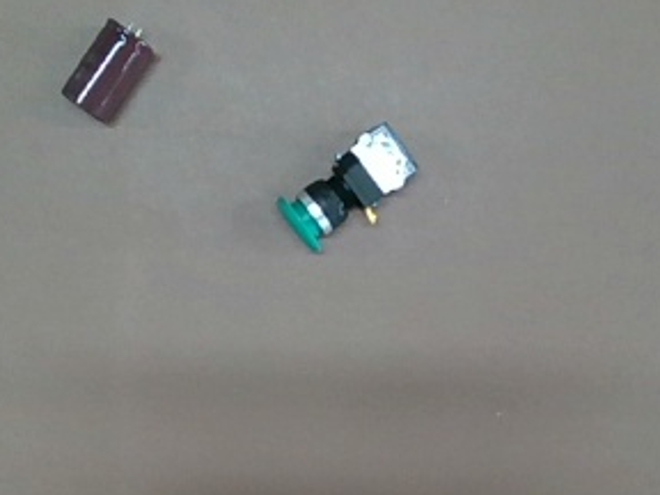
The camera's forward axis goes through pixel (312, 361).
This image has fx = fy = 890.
Q1. Give the 3D coordinates of the green-capped button relative to the camera origin, in millimeters, with the axis convention x right, y down, z forward.
A1. (16, -94, 510)

Q2. The camera defines the axes x right, y down, z forward. What's the position of the dark purple cylinder relative to it in millimeters?
A2. (-113, -165, 496)

